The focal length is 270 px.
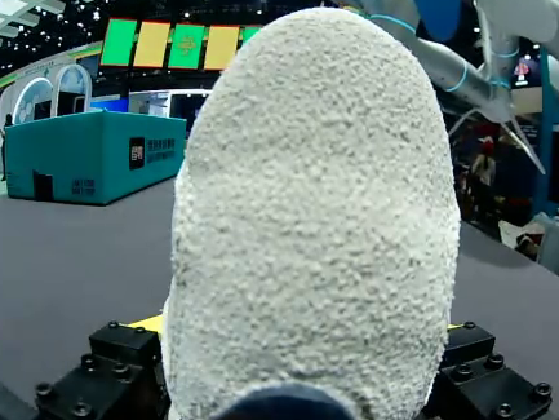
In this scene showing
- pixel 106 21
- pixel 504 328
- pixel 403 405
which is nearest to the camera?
pixel 403 405

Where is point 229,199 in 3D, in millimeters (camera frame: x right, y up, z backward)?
(-10, 2, -53)

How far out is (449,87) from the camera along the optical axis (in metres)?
0.504

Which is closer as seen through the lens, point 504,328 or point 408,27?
point 504,328

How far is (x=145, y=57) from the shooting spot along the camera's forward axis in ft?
15.706

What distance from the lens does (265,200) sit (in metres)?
0.052

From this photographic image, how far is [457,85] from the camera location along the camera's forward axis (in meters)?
0.495

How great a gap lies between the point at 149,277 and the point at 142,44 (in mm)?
6506

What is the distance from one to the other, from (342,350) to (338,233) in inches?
0.89

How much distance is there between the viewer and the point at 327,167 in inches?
2.05

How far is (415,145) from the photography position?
0.174 feet

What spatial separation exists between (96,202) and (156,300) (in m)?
0.282

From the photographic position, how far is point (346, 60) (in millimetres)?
53

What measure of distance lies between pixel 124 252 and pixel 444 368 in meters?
0.253

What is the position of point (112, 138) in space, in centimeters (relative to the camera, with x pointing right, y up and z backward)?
(-25.6, 10.8, -35.2)

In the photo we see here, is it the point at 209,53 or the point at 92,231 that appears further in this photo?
the point at 209,53

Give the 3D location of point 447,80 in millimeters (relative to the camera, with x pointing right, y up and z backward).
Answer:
(377, 300, -488)

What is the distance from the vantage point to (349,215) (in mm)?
50

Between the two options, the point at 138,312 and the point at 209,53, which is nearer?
the point at 138,312

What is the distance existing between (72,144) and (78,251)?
0.219m

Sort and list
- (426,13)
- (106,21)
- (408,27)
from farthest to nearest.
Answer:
(106,21), (408,27), (426,13)

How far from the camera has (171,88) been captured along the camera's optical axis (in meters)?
5.093

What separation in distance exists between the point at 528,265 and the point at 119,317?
431 millimetres
